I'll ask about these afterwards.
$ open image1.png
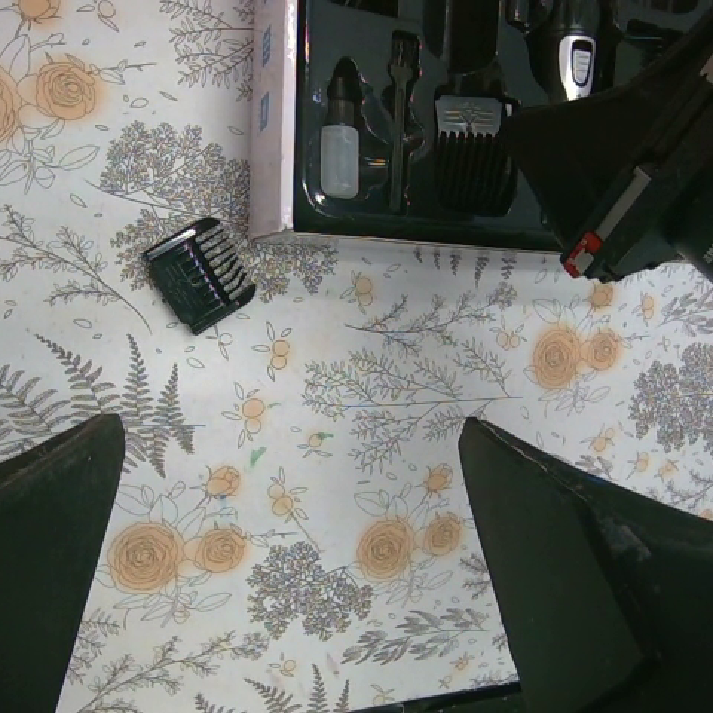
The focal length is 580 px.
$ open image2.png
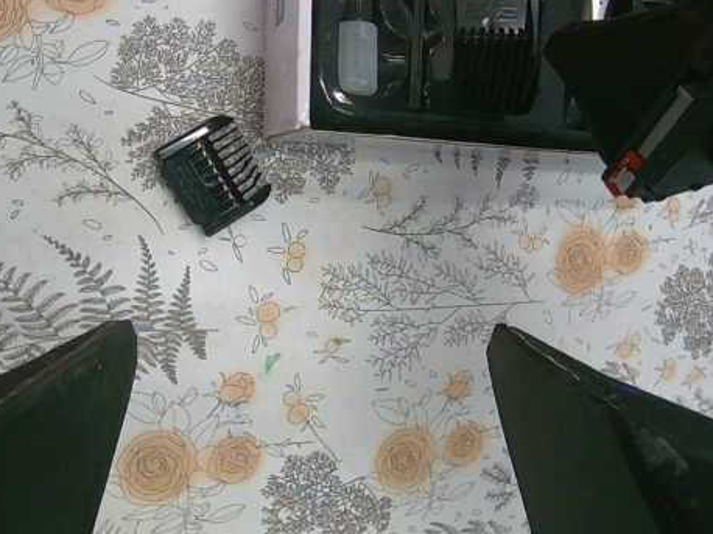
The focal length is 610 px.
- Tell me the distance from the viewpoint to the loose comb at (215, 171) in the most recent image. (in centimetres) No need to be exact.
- It's about 30 cm away.
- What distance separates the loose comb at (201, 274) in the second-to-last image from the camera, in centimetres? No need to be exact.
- The depth is 30 cm.
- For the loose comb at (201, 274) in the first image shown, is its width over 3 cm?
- yes
